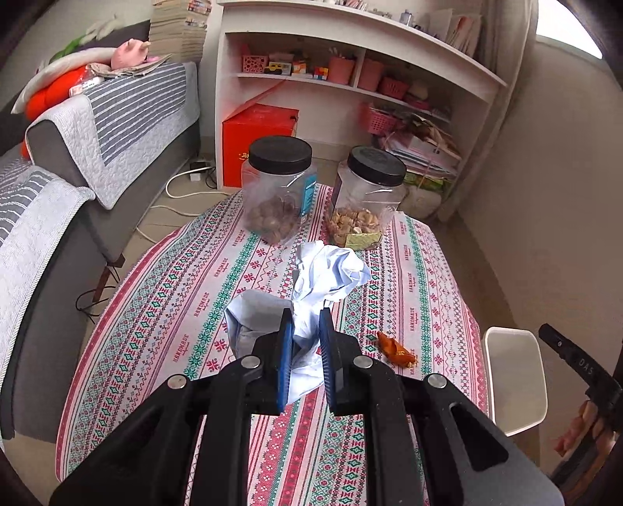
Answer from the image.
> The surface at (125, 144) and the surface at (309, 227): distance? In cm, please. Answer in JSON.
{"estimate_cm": 58.5}
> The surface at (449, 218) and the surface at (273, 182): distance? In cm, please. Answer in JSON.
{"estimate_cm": 95.7}
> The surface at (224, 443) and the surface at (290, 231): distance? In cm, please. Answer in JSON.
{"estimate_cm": 37.5}
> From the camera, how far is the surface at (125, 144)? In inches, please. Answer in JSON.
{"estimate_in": 18.9}
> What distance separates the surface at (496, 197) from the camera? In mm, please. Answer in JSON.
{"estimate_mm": 737}
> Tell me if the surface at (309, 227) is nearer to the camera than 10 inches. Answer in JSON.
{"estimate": false}
